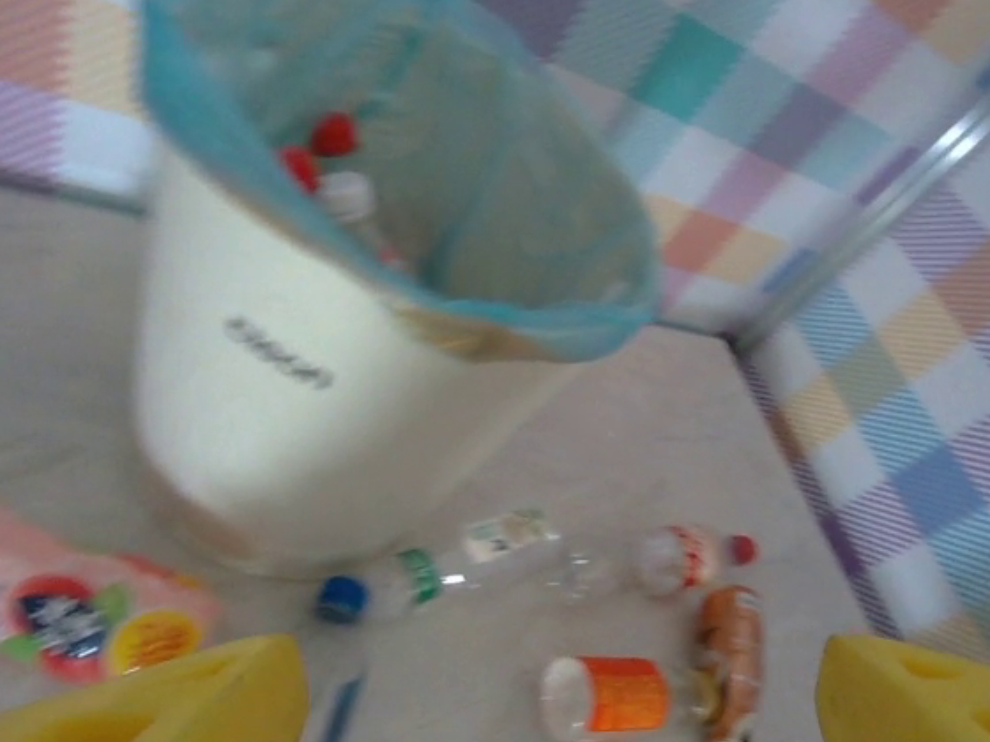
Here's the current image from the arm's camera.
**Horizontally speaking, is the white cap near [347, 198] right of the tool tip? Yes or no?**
no

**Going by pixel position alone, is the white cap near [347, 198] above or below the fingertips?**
above

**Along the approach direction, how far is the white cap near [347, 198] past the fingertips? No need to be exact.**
14 inches

